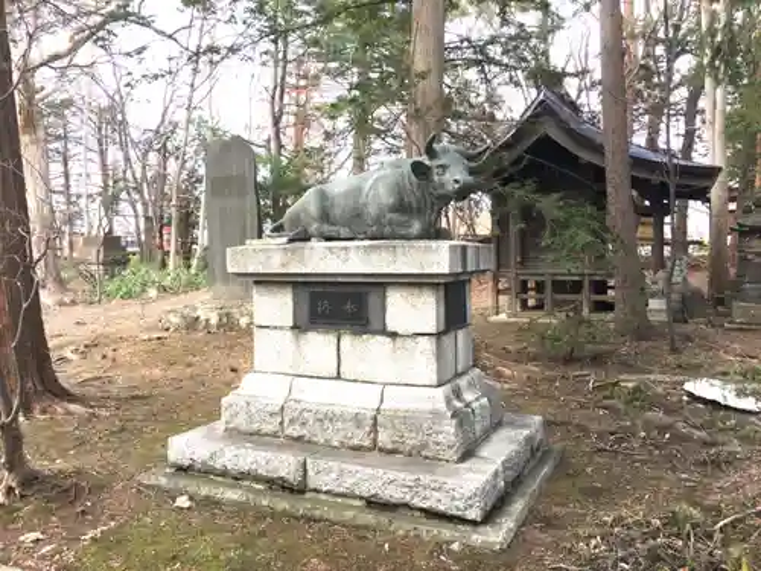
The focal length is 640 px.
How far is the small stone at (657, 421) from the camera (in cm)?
577.3
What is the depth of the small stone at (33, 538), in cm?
354.4
